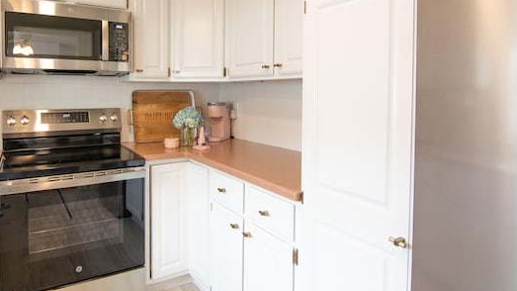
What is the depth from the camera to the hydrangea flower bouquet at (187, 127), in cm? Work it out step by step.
Edges: (188, 106), (188, 146)
Real span parallel to the image plane ~ 29.4 cm
Span in pixels = 146 - 106 = 40 px
Focal length ~ 340 px
Distance from the camera = focal length * real span / span in pixels = 340 * 29.4 / 40 = 249.9 cm
